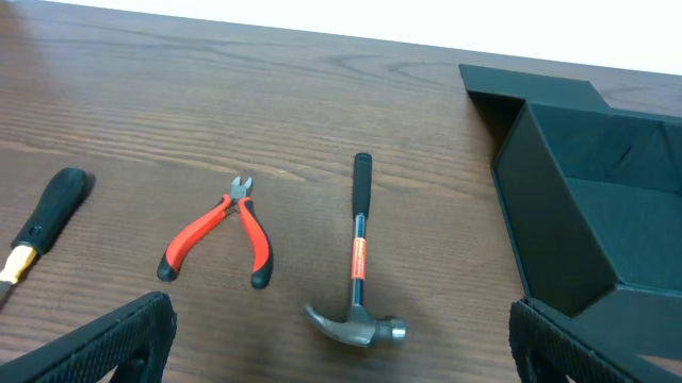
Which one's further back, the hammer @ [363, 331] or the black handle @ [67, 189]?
The black handle, by depth.
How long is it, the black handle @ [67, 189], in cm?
Probably 7.0 centimeters.
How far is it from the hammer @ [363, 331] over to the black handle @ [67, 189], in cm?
24.9 centimeters
